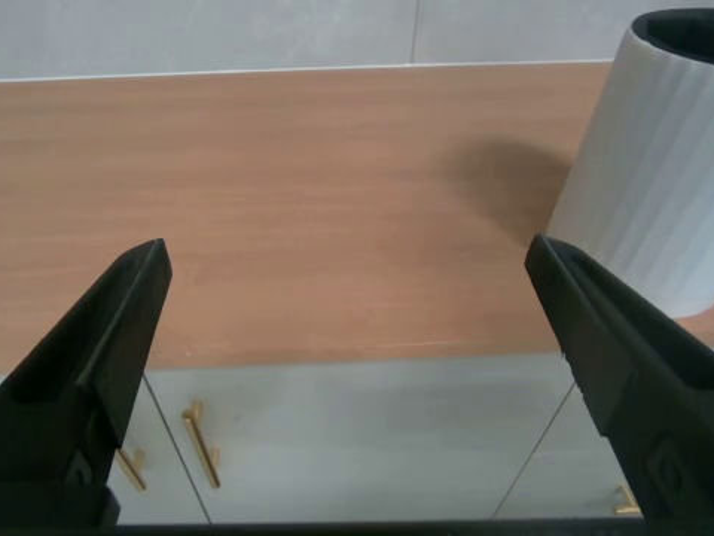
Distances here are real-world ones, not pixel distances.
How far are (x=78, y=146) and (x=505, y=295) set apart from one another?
1.744 feet

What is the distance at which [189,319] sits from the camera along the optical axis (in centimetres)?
39.6

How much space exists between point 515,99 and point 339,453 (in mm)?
561

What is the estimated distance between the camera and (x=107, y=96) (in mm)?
678

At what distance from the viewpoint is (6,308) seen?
390mm

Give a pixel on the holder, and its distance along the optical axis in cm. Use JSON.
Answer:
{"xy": [689, 164], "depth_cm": 34.7}

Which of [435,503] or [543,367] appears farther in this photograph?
[435,503]

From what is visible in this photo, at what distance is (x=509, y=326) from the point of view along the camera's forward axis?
41.5 cm

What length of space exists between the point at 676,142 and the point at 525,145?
0.299 m

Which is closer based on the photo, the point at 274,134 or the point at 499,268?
the point at 499,268

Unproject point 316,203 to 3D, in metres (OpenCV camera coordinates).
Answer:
(-0.046, -0.070, 0.522)

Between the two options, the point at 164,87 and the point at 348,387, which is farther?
the point at 164,87

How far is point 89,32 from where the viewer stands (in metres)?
0.705

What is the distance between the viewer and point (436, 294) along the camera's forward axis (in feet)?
1.438

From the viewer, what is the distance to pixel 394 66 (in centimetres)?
80.6

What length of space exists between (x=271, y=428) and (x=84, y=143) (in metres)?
0.423

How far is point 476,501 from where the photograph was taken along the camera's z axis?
2.420ft

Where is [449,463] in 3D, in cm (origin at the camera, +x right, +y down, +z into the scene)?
(11.5, 24.5, 61.0)
